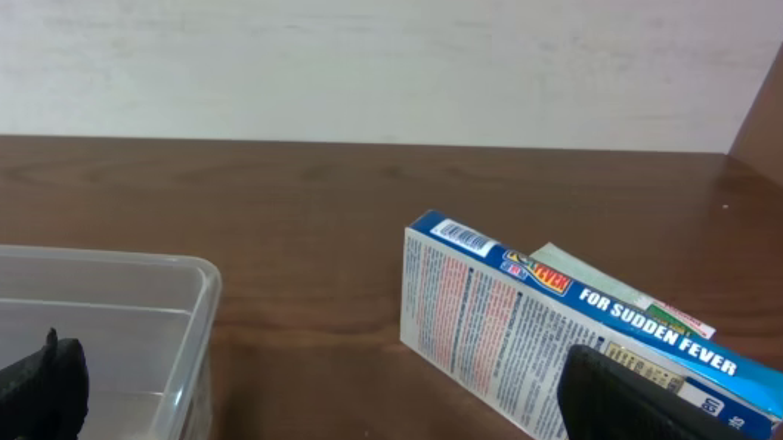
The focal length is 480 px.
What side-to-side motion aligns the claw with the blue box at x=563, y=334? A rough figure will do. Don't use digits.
right: eleven centimetres
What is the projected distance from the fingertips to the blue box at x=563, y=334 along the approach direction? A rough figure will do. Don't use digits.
eleven centimetres
